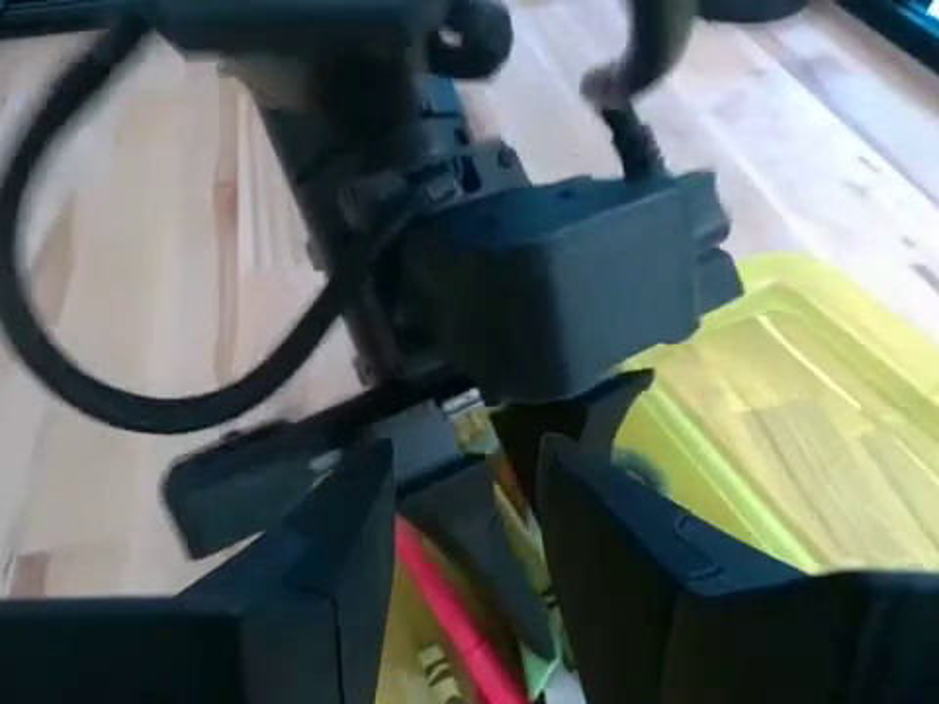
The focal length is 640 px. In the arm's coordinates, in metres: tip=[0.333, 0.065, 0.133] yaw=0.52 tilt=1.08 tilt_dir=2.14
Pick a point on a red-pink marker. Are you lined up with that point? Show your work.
Red-pink marker: pixel (439, 611)
Spot straight below the gripper: (471, 671)
Offset right in the image ≈ -0.010 m
Offset up in the image ≈ 0.021 m
Image right, in the arm's axes = (cos(yaw), sin(yaw)) = (cos(0.52), sin(0.52)) = (0.868, 0.497)
Image up, in the arm's axes = (-sin(yaw), cos(yaw)) = (-0.497, 0.868)
Move = offset right × image right + offset up × image up = -0.010 × (0.868, 0.497) + 0.021 × (-0.497, 0.868) = (-0.019, 0.013) m
Goal = tip + move = (0.333, 0.065) + (-0.019, 0.013) = (0.314, 0.078) m
Distance to move = √((-0.019)² + 0.013²) = 0.023 m
Lined up (within 0.02 m)? 0.023 ≥ 0.02, so no
